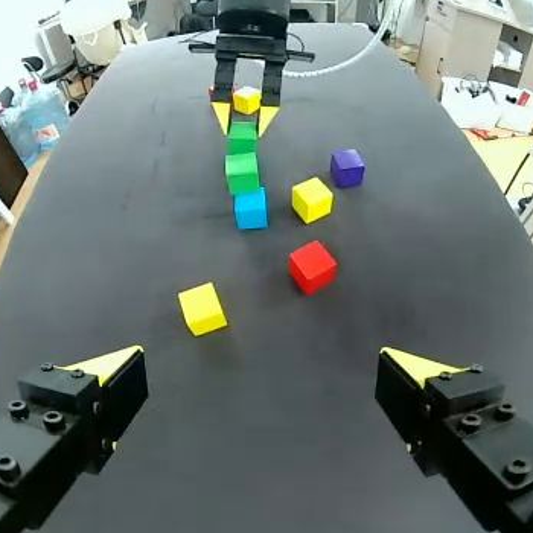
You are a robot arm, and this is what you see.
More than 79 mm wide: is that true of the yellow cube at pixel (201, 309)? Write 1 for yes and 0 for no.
0
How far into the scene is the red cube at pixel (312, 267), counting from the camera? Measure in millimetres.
268 mm.
